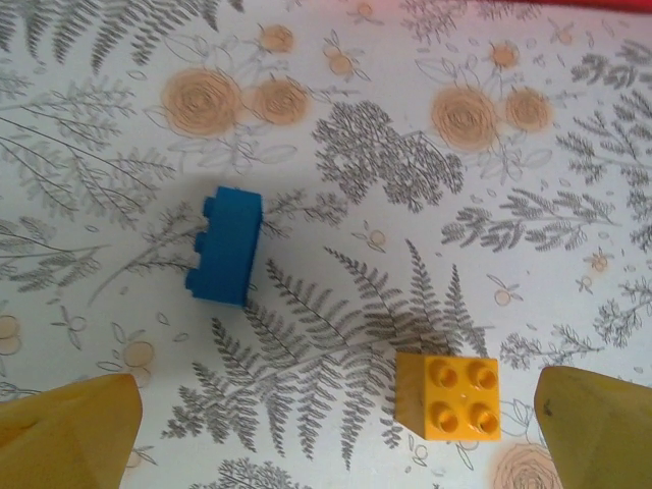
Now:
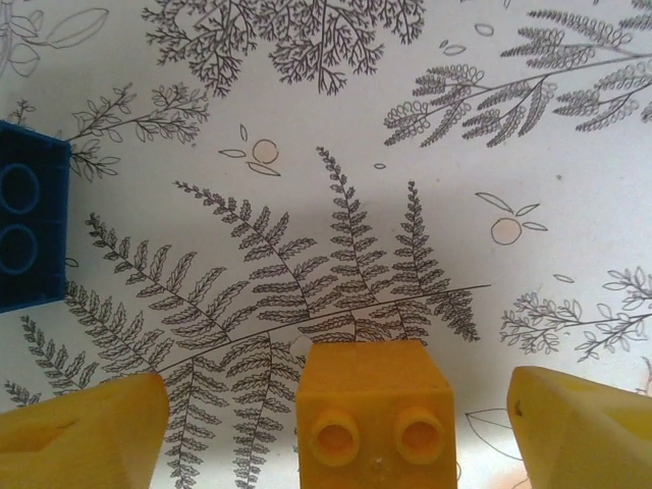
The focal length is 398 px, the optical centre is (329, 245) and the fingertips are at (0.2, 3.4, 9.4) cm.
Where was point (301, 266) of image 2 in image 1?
[393, 305]
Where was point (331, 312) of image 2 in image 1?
[408, 334]
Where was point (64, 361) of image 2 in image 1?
[237, 350]
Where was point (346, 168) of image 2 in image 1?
[421, 253]
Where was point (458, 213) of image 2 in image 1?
[478, 285]
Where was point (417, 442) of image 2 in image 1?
[486, 384]
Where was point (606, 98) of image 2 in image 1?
[548, 236]
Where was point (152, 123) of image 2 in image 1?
[314, 212]
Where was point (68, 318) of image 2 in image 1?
[244, 322]
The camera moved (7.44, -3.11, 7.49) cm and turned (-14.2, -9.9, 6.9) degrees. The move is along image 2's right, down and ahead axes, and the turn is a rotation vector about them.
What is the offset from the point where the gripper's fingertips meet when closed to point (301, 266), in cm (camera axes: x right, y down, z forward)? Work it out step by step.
Match in image 1: (393, 305)
Lens distortion: small
With the camera's turn undone = (393, 305) rotated by (14.2, 9.9, -6.9) degrees = (467, 193)
Parallax in x = 467 − 301 = 166 px
Pixels from centre = 467 − 329 = 138 px
Depth = (focal length × move right − pixels from centre × move ahead) / parallax = (398 × 7.44 − 138 × 7.49) / 166 = (2961.12 − 1033.62) / 166 = 1927.5 / 166 = 11.6 cm
Right of the camera = (x − centre x) × depth / focal length = (301 − 329) × 11.6 / 398 = -0.8 cm
Down from the camera = (y − centre y) × depth / focal length = (266 − 245) × 11.6 / 398 = 0.6 cm
From the fingertips = (right, down, depth) − fingertips = (-0.8, 0.6, 11.6) − (0.2, 3.4, 9.4) = (-1.0, -2.8, 2.2) cm
Between the fingers? no
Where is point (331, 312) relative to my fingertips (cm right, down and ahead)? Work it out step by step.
Match in image 1: (408, 334)
Lens distortion: small
With the camera's turn undone = (408, 334) rotated by (14.2, 9.9, -6.9) degrees = (485, 221)
Parallax in x = 485 − 331 = 154 px
Pixels from centre = 485 − 329 = 156 px
Depth = (focal length × move right − pixels from centre × move ahead) / parallax = (398 × 7.44 − 156 × 7.49) / 154 = (2961.12 − 1168.44) / 154 = 1792.68 / 154 = 11.6 cm
Right of the camera = (x − centre x) × depth / focal length = (331 − 329) × 11.6 / 398 = 0.1 cm
Down from the camera = (y − centre y) × depth / focal length = (312 − 245) × 11.6 / 398 = 2.0 cm
From the fingertips = (right, down, depth) − fingertips = (0.1, 2.0, 11.6) − (0.2, 3.4, 9.4) = (-0.1, -1.4, 2.2) cm
Between the fingers? no
